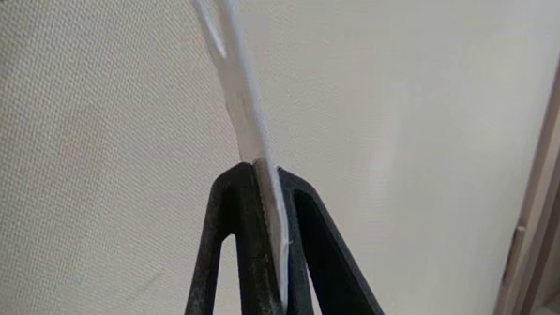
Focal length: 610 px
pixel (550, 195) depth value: 1.029 m
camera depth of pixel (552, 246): 1.092 m
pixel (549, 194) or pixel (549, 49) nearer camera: pixel (549, 49)
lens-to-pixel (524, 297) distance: 1.159 m
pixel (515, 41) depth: 0.703 m
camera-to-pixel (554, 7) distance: 0.786 m
